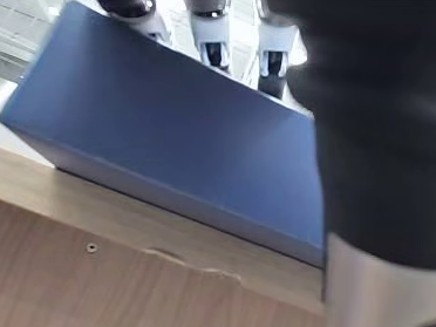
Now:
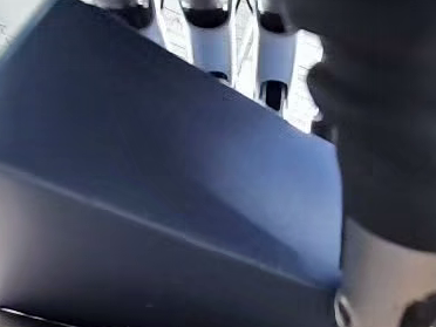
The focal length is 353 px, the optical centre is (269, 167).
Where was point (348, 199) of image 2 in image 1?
on the gripper
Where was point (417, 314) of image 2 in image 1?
on the gripper
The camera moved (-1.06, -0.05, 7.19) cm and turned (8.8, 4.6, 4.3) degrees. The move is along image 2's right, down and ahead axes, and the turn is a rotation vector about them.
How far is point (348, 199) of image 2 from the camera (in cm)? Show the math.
Same point in image 1: it moves with the camera, so can't triangulate
Depth ≈ 7.0 cm
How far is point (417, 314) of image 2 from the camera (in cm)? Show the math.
Same point in image 1: it moves with the camera, so can't triangulate
Depth ≈ 8.0 cm
